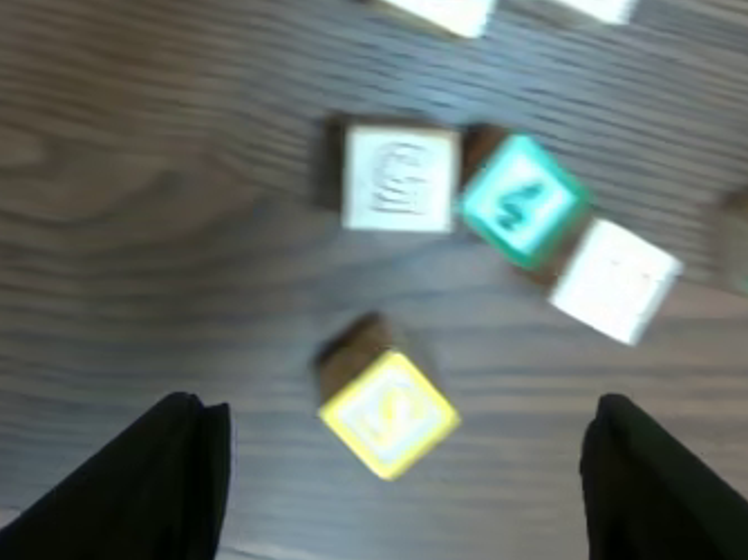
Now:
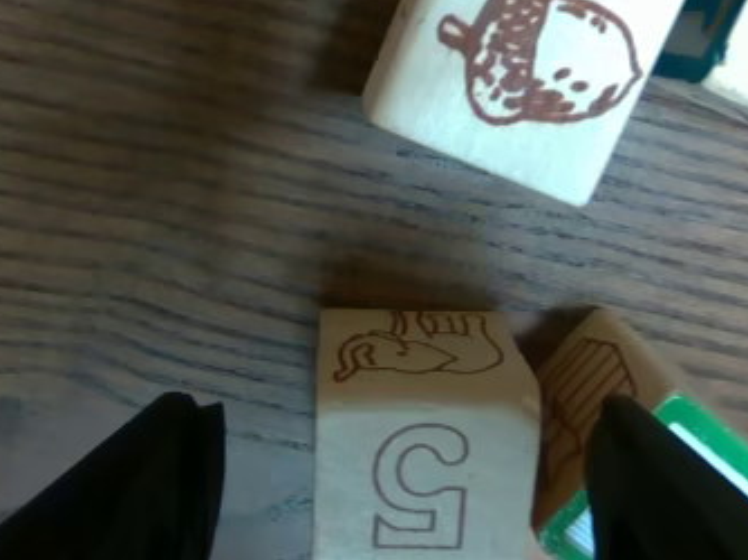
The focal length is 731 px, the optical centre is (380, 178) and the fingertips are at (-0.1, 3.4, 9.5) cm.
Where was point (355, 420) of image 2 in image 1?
[366, 138]
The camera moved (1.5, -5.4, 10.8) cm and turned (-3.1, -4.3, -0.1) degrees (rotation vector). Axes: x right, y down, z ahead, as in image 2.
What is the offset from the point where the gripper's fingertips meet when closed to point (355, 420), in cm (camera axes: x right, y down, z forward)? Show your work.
Match in image 1: (366, 138)
Lens distortion: small
Without the rotation = (366, 138) rotated by (3.1, 4.3, 0.1) degrees = (421, 98)
Parallax in y = 98 - 420 = -322 px
Pixels from centre = 98 - 178 = -80 px
Depth = (focal length * move down - pixels from centre * move ahead) / parallax = (731 * (-5.4) - (-80) * 10.8) / (-322) = (-3947.4 - (-864)) / (-322) = -3083.4 / (-322) = 9.6 cm
Right of the camera = (x - centre x) * depth / focal length = (355 - 380) * 9.6 / 731 = -0.3 cm
Down from the camera = (y - centre y) * depth / focal length = (420 - 178) * 9.6 / 731 = 3.2 cm
From the fingertips = (right, down, depth) - fingertips = (-0.3, 3.2, 9.6) - (-0.1, 3.4, 9.5) = (-0.2, -0.2, 0.1) cm
Between the fingers? yes
